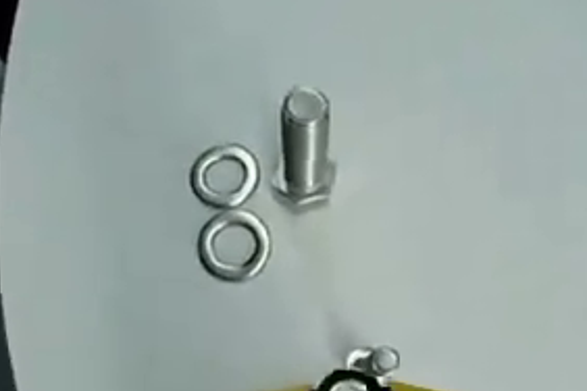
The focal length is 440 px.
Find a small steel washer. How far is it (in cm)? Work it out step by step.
Pixel: (223, 152)
Endpoints: (190, 176), (259, 176)
Size in the image = 259 − 190 = 69 px
Real size ≈ 3.6 cm
Depth = focal length × real size ÷ size in the image = 440 × 3.6 ÷ 69 = 23.0 cm
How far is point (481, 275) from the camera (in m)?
0.21
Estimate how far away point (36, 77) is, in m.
0.25
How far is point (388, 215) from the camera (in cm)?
22.0
